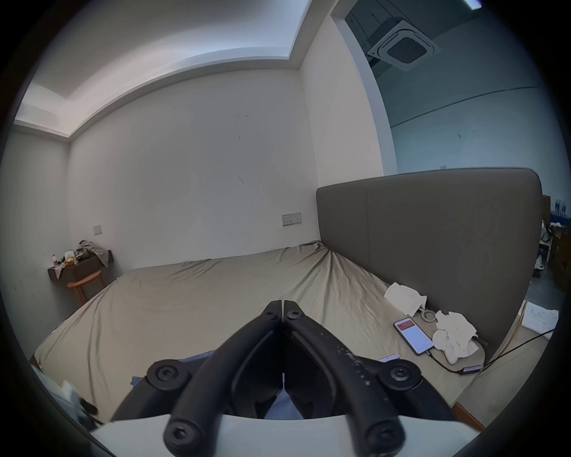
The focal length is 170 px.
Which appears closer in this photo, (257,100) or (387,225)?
(387,225)

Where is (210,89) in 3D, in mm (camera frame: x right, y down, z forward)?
(-731, -1347, 1160)

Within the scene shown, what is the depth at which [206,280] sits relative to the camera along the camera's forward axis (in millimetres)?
988

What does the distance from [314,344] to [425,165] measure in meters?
5.747

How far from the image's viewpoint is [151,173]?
3.885 feet

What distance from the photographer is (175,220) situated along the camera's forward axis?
4.262 ft

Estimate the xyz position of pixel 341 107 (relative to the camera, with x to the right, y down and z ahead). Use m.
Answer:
(0.361, -0.782, 0.869)

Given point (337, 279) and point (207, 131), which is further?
point (207, 131)

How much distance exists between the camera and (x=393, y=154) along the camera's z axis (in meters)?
0.699

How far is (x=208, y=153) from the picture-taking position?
1274mm

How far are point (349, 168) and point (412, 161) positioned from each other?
16.549 feet

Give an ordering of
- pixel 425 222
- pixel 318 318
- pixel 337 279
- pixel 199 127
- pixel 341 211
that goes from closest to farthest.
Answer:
pixel 425 222
pixel 318 318
pixel 337 279
pixel 341 211
pixel 199 127

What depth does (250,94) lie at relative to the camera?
1247mm

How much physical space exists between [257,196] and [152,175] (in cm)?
103.7

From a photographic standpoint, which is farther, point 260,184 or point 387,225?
point 260,184

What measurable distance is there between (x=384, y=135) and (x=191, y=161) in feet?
4.761

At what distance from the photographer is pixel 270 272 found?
103.9cm

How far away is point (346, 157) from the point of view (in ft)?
3.214

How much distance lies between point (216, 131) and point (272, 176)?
661 millimetres

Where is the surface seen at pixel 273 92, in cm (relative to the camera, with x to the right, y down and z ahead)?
(-11.9, -130.7, 128.2)

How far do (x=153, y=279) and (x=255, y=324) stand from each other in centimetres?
142.0

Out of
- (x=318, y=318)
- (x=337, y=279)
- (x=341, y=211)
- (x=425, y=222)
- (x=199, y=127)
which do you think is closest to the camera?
(x=425, y=222)

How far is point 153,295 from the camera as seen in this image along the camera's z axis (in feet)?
2.575
